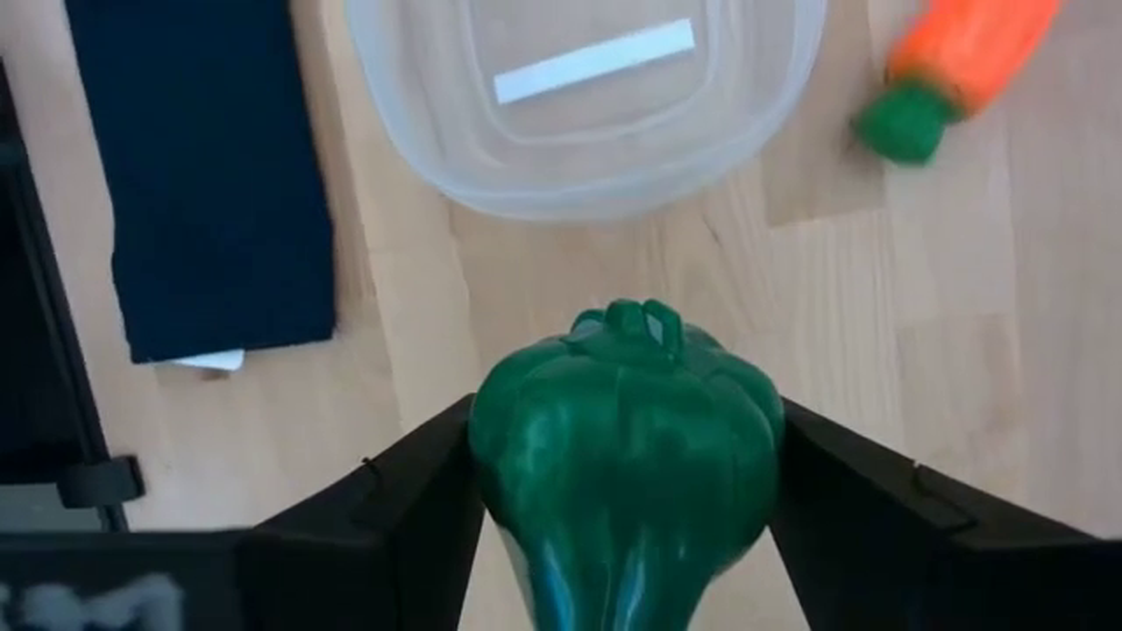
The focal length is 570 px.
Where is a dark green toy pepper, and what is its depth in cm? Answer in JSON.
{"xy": [624, 428], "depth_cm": 7.5}
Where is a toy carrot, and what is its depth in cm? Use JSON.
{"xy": [956, 60], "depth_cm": 19.4}
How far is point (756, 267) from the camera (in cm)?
24.8
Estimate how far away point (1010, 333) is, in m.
0.23
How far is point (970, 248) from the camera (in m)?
0.23
